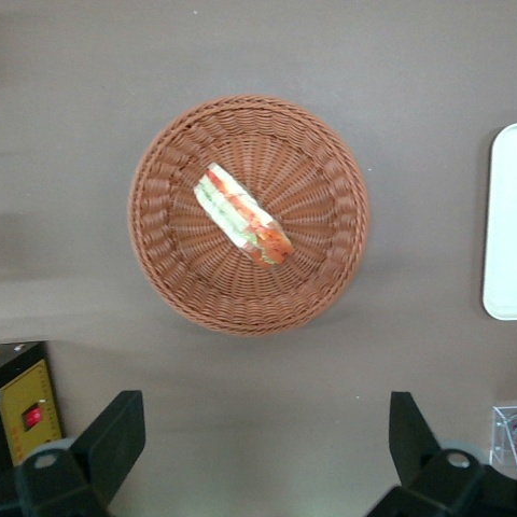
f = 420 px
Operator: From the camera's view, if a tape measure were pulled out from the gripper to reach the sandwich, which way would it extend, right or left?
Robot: left
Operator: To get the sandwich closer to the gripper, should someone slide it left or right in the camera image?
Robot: right
